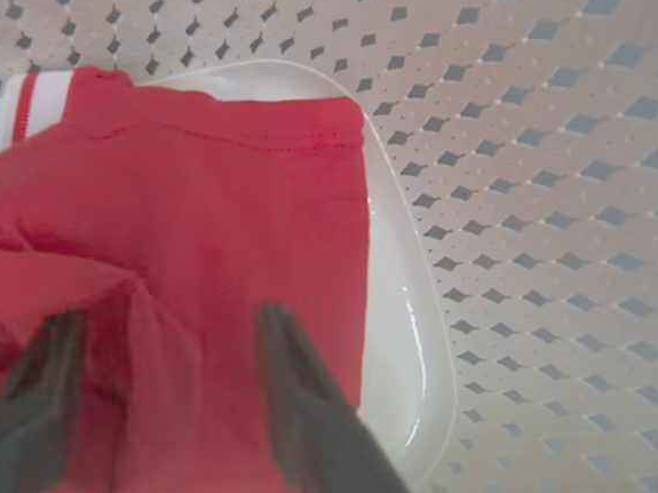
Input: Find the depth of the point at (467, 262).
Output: Estimated at 23.6cm.
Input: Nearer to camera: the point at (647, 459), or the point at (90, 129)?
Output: The point at (90, 129), by the look of it.
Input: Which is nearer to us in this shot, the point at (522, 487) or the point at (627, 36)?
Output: I'd say the point at (627, 36).
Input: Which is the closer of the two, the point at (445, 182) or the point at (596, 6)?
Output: Pretty sure it's the point at (596, 6).
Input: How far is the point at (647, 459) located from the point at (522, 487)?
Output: Around 4.9cm.
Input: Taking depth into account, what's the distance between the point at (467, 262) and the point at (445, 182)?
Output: I get 3.2cm.
